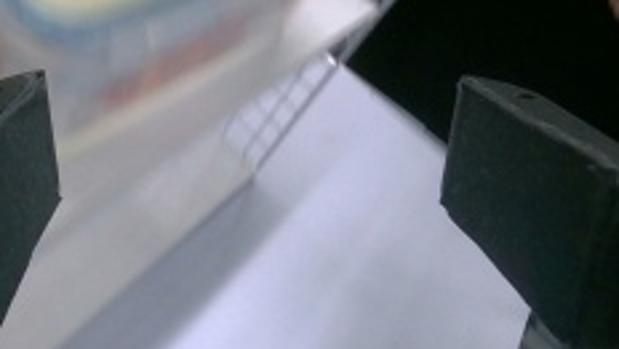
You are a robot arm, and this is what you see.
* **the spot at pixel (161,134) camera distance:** 232 millimeters
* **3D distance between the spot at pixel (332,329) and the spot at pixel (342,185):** 154 millimeters
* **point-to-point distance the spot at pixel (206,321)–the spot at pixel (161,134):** 224 millimeters
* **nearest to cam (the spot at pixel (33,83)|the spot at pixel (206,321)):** the spot at pixel (33,83)
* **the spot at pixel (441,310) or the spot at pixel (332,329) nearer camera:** the spot at pixel (332,329)
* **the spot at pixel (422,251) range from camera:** 583 millimeters
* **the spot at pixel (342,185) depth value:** 580 millimeters
